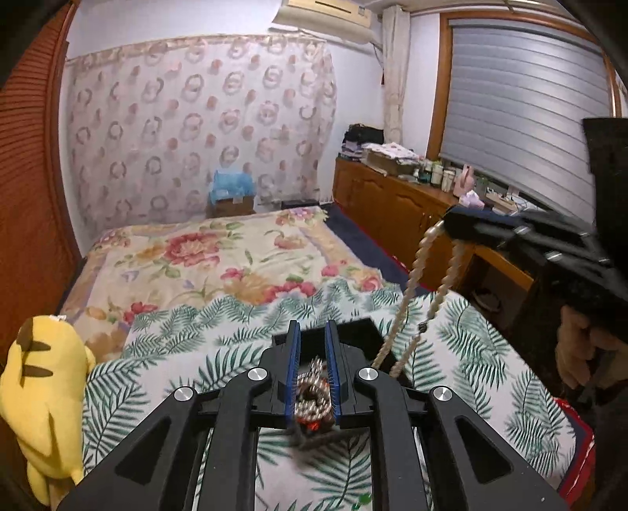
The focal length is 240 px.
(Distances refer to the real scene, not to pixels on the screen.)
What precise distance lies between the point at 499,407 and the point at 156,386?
477 millimetres

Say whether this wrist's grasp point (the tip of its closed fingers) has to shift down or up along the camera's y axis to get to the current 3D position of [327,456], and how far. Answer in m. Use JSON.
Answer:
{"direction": "down", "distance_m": 0.163}

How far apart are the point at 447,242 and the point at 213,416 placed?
1.495m

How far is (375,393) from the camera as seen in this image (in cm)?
6.9

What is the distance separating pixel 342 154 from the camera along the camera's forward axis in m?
2.110

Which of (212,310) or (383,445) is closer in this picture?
(383,445)

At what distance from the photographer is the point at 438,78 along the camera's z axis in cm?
129.9

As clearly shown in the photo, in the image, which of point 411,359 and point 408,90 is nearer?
point 411,359

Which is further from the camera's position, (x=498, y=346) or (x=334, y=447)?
(x=498, y=346)

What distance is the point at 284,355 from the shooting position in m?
0.093

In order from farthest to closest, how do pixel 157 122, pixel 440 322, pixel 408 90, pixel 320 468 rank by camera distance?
pixel 408 90
pixel 157 122
pixel 440 322
pixel 320 468

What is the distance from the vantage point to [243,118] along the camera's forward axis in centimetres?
160.3

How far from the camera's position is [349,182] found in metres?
2.059

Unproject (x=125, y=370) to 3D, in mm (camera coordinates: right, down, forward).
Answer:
(-255, 139, 232)

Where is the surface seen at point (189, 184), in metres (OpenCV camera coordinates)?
(-0.998, -0.666, 1.681)

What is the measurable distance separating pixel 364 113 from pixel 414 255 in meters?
1.472

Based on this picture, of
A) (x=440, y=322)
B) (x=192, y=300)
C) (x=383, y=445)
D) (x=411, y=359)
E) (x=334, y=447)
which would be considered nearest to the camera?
(x=383, y=445)

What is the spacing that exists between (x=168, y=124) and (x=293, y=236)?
1.361 metres

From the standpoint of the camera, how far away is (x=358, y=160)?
1.958m

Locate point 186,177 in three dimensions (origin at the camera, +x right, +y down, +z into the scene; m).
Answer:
(-1.017, -0.715, 1.639)

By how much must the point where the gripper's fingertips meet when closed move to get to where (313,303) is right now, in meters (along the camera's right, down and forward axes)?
(-0.002, 0.078, 0.636)

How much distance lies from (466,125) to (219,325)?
2033 millimetres

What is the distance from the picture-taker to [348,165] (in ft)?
6.652

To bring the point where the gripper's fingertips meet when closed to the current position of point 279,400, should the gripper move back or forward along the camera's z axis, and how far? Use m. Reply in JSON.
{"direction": "back", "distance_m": 0.061}

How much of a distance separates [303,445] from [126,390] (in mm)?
232

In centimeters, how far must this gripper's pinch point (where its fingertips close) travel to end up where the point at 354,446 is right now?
18.3

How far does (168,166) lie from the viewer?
4.967 feet
